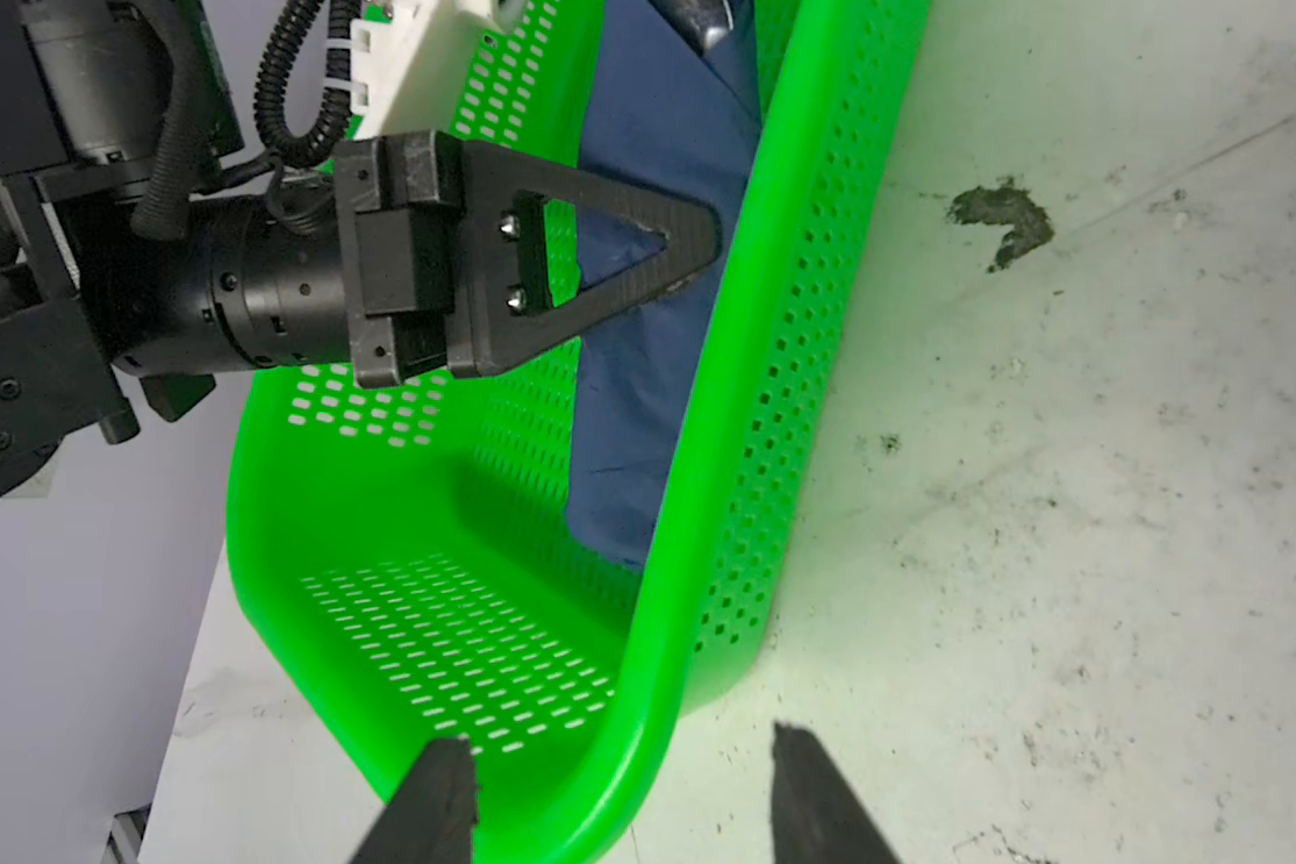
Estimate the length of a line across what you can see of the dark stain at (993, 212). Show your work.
Actual size ≈ 2.5 cm
Opposite edges: (973, 188), (1028, 253)
Apparent size = √((1028 - 973)² + (253 - 188)²) = 85 px
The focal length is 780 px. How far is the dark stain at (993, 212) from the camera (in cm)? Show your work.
Depth = focal length × actual size / apparent size = 780 × 2.5 / 85 = 22.9 cm
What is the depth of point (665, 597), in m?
0.18
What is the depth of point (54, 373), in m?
0.22
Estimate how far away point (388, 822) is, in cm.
7.7
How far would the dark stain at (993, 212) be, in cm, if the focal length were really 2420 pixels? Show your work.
Depth = focal length × actual size / apparent size = 2420 × 2.5 / 85 = 71.2 cm
